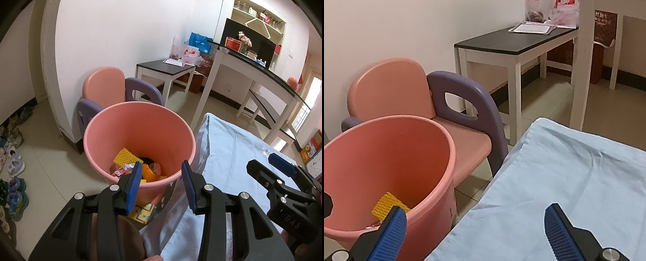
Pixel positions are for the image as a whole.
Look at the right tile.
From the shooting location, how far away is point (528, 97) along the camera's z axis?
4.920 feet

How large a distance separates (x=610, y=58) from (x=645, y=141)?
0.753m

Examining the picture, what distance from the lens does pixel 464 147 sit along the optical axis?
2.356 feet

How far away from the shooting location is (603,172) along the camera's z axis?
0.277m

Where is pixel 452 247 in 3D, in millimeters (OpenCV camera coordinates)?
(-30, 108, 203)

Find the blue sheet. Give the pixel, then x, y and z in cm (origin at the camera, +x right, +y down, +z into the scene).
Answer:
[616, 194], at (15.9, 7.5, 25.1)

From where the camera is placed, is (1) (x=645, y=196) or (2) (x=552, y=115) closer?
(1) (x=645, y=196)

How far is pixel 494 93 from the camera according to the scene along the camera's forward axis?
1365 mm

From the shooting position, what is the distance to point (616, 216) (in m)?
0.228

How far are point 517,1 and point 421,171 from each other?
1.270 meters

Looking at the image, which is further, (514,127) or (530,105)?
(530,105)

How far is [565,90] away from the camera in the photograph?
1.566 m

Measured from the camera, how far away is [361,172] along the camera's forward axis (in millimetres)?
365

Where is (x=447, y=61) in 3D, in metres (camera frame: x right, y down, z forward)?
(-0.162, -0.298, 1.003)

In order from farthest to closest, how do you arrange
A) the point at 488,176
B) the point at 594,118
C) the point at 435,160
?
the point at 594,118 → the point at 488,176 → the point at 435,160

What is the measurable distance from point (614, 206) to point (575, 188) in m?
0.054

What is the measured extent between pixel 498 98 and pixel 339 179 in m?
1.168

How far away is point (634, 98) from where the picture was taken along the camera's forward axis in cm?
143.9
